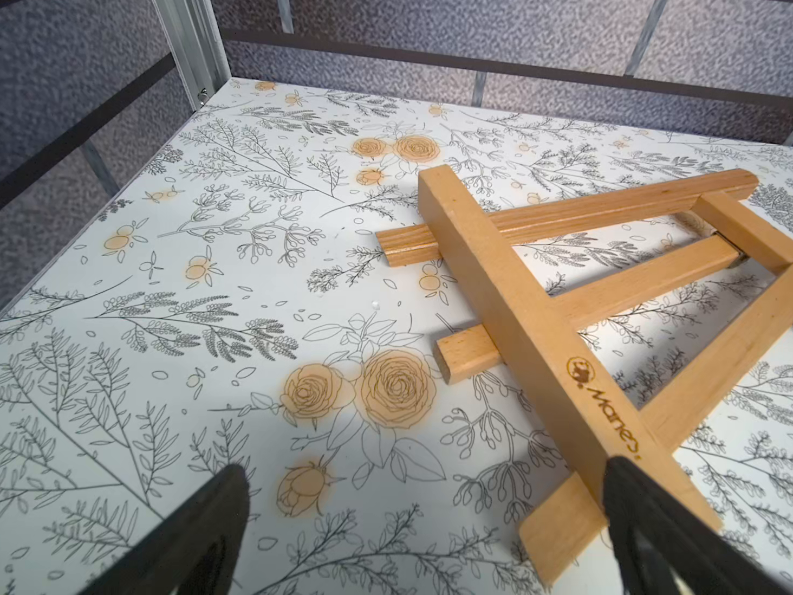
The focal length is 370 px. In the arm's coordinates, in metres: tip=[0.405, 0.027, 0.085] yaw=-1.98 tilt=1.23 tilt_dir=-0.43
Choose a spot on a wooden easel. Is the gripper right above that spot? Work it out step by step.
Wooden easel: at (525, 336)
Going straight down, the gripper lands at: (407, 531)
Error right in the image ≈ 0.047 m
Error up in the image ≈ 0.060 m
Image right, in the arm's axes = (cos(yaw), sin(yaw)) = (cos(-1.98), sin(-1.98)) = (-0.398, -0.917)
Image up, in the arm's axes = (-sin(yaw), cos(yaw)) = (0.917, -0.398)
Move = error right × image right + error up × image up = 0.047 × (-0.398, -0.917) + 0.060 × (0.917, -0.398) = (0.036, -0.067) m
Target = tip + move = (0.405, 0.027) + (0.036, -0.067) = (0.441, -0.040) m
Distance to move = √(0.036² + (-0.067)²) = 0.076 m
Lined up (within 0.02 m)? 0.076 ≥ 0.02, so no
